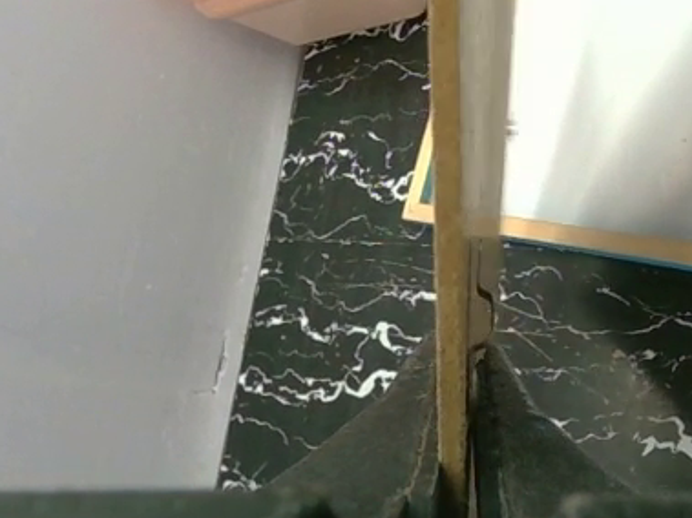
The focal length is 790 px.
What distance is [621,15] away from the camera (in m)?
0.555

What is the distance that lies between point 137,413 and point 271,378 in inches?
4.77

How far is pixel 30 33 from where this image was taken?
0.684 meters

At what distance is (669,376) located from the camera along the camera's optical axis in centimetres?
47.1

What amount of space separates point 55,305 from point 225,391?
177 millimetres

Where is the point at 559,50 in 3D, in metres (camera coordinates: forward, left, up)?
(0.588, -0.164, 0.161)

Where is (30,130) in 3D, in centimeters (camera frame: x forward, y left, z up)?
(68.6, 25.1, 10.4)

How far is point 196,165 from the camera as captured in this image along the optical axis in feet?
2.557

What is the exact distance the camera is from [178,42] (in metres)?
0.764

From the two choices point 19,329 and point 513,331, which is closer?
point 513,331

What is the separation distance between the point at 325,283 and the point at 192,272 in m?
0.136

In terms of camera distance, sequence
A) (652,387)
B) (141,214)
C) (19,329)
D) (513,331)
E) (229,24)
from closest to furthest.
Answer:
(652,387), (513,331), (19,329), (141,214), (229,24)

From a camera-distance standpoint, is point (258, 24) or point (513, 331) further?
point (258, 24)

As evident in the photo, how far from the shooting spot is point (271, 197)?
830 mm

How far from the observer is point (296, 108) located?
81.7cm

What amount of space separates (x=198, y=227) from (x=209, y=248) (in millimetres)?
24

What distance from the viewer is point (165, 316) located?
2.506ft

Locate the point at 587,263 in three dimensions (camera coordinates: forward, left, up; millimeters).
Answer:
(533, -168, -3)

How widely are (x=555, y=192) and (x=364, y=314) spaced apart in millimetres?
205

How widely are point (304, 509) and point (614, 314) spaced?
0.505 meters

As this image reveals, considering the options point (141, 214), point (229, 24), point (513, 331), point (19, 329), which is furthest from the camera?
point (229, 24)

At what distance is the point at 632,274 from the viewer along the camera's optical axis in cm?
50.5

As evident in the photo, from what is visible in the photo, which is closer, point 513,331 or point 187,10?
point 513,331
